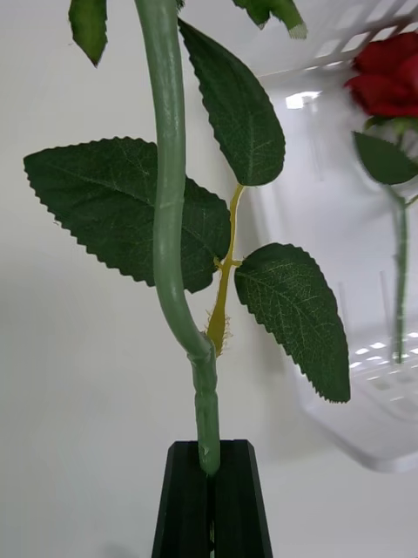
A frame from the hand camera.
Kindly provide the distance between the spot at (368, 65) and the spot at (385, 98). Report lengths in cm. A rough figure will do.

3

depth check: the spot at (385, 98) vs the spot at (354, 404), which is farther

spot at (354, 404)

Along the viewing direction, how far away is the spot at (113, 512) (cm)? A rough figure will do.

37

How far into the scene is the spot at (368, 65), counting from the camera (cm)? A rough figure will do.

29

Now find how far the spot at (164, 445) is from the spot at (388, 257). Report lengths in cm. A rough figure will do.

31

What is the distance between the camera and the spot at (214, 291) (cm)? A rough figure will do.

35

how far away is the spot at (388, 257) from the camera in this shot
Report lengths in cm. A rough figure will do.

35

